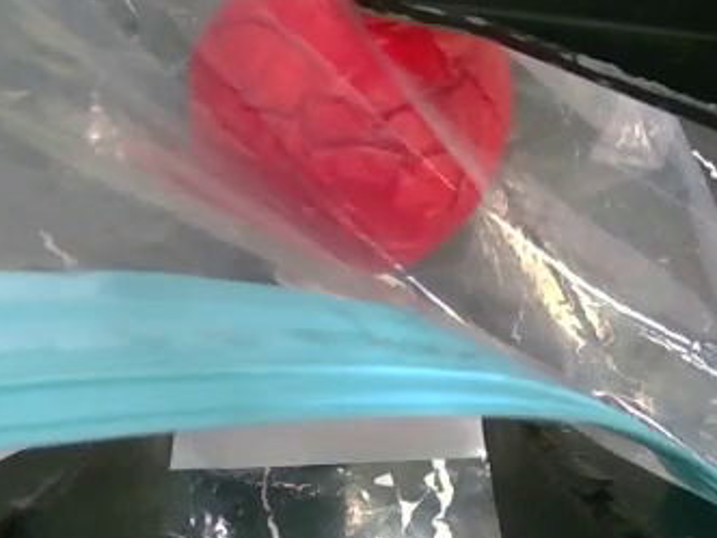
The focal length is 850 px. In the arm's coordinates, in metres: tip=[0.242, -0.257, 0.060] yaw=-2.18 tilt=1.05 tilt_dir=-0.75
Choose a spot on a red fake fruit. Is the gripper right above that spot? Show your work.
Red fake fruit: pixel (363, 122)
Going straight down, the gripper lands at: (277, 419)
Error right in the image: about 0.003 m
Error up in the image: about 0.050 m
Image right, in the arm's axes = (cos(yaw), sin(yaw)) = (cos(-2.18), sin(-2.18)) = (-0.572, -0.820)
Image up, in the arm's axes = (-sin(yaw), cos(yaw)) = (0.820, -0.572)
Move = error right * image right + error up * image up = 0.003 * (-0.572, -0.820) + 0.050 * (0.820, -0.572) = (0.039, -0.031) m
New position = tip + move = (0.242, -0.257) + (0.039, -0.031) = (0.281, -0.288) m
Distance to move = sqrt(0.039^2 + (-0.031)^2) = 0.050 m
Lined up (within 0.02 m)? 0.050 >= 0.02, so no
